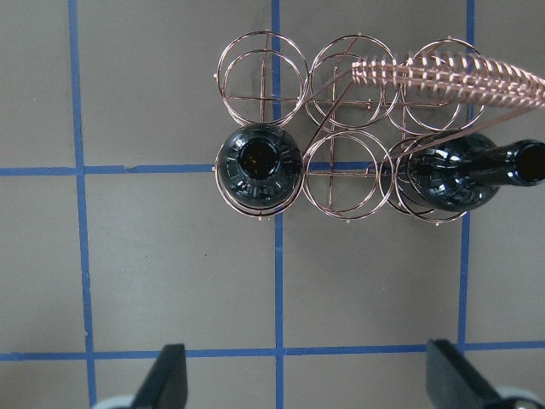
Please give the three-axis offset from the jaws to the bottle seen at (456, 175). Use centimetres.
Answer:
right: 13.3 centimetres; up: 6.8 centimetres; forward: 15.9 centimetres
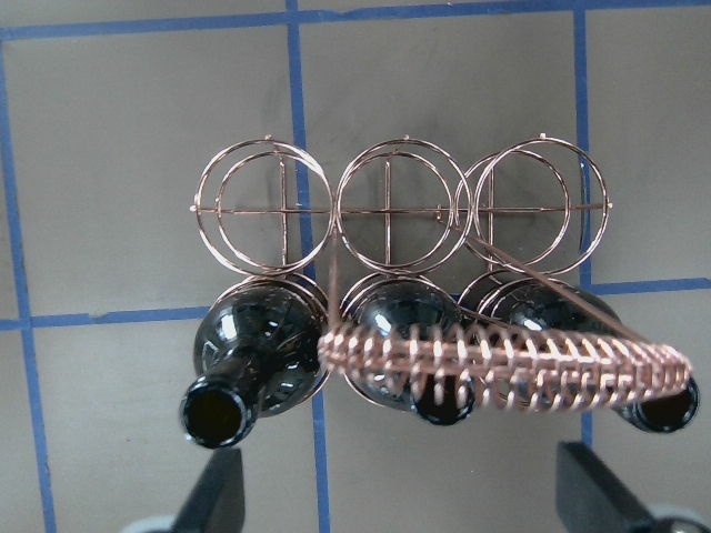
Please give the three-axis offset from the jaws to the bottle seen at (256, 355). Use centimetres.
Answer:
left: 5.8 centimetres; up: 1.2 centimetres; forward: 7.1 centimetres
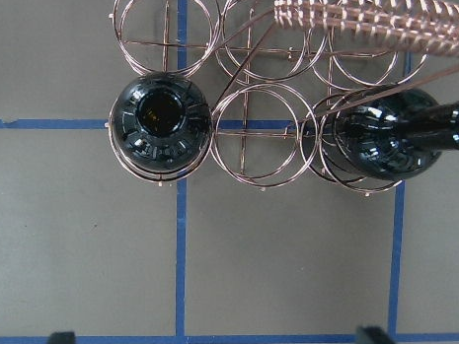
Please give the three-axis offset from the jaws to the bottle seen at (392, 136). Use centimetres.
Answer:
right: 13.2 centimetres; up: 6.8 centimetres; forward: 15.6 centimetres
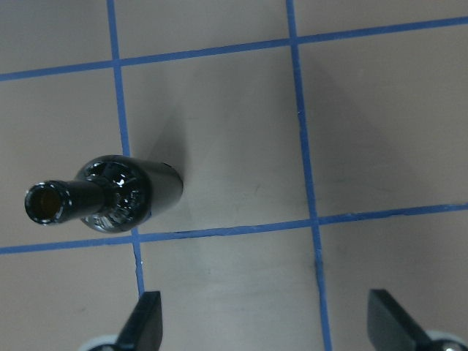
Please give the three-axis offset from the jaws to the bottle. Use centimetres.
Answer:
left: 11.2 centimetres; up: 3.2 centimetres; forward: 12.5 centimetres
